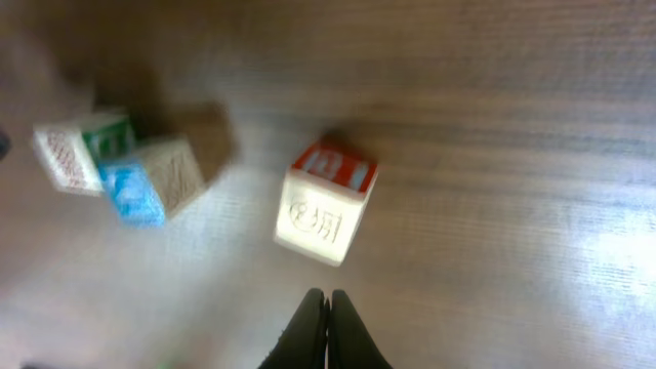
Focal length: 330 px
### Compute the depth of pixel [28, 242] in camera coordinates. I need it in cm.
27.3

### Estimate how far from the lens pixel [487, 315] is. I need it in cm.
15.7

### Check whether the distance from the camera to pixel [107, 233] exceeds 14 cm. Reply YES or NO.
YES

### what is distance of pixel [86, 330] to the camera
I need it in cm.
32.2

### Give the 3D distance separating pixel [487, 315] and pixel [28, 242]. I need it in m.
0.344

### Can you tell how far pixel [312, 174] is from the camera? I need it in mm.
119

